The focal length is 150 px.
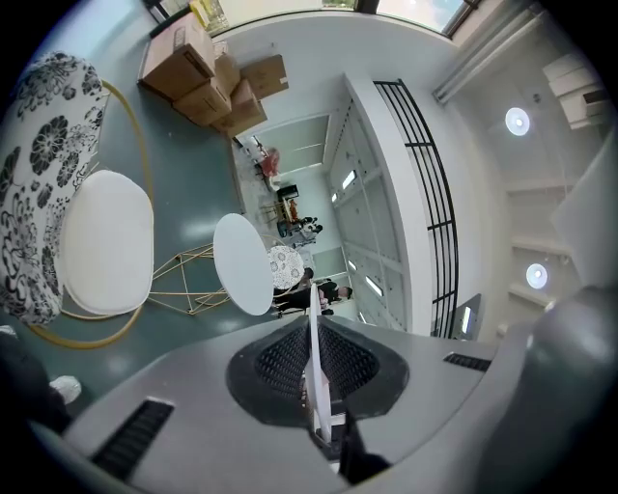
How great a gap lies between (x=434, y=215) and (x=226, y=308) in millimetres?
3306

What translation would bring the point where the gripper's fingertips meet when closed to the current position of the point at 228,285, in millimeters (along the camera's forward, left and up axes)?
(336, 285, -83)

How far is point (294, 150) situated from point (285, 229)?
271.5 centimetres

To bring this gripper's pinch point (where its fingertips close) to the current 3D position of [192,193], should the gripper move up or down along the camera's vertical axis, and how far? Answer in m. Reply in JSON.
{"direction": "up", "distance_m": 0.527}

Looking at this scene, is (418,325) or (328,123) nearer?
(418,325)

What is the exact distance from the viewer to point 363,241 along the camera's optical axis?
4.643 meters

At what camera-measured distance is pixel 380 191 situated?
9.041 ft

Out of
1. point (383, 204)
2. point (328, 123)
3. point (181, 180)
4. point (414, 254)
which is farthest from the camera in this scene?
point (328, 123)

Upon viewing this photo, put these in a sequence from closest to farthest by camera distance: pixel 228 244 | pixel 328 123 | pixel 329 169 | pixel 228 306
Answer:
pixel 228 244
pixel 228 306
pixel 328 123
pixel 329 169

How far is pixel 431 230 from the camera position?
2143mm

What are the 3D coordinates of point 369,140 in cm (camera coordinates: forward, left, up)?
(241.9, -117.4, 208.5)

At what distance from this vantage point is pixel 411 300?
7.025ft

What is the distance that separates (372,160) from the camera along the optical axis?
2.617 m

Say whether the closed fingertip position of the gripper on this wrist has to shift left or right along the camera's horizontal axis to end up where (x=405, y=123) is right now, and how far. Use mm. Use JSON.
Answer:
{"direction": "right", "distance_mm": 1683}

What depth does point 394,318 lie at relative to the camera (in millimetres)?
3541

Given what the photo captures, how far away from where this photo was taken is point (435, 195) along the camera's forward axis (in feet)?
6.711

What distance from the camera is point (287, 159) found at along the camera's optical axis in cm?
484.9

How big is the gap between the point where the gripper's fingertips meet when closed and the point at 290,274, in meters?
1.188

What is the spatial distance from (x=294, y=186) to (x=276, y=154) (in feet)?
7.213

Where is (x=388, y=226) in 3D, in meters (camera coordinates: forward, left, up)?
(2.858, -1.658, 0.396)

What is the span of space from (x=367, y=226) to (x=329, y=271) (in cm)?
354.9

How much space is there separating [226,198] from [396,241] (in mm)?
3072

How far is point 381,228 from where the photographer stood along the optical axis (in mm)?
3167

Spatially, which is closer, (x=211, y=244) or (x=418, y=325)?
(x=211, y=244)

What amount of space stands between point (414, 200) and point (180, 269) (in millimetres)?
2867

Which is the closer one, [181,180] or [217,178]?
[181,180]

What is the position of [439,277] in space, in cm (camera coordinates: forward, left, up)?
(226.2, -253.0, -63.8)
